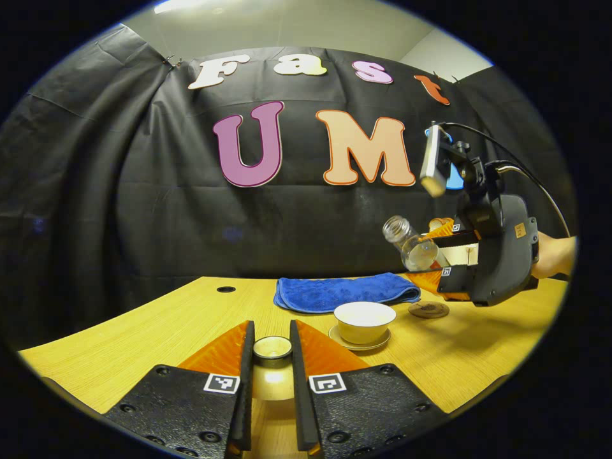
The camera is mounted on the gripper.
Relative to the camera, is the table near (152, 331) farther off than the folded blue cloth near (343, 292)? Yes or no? No.
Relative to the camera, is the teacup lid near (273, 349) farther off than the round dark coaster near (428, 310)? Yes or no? No.
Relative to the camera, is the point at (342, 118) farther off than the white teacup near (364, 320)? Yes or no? Yes.
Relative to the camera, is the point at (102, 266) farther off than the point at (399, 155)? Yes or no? No.
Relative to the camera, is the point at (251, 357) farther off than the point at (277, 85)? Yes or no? No.
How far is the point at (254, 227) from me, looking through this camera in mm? 653
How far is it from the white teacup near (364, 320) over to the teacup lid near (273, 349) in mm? 168
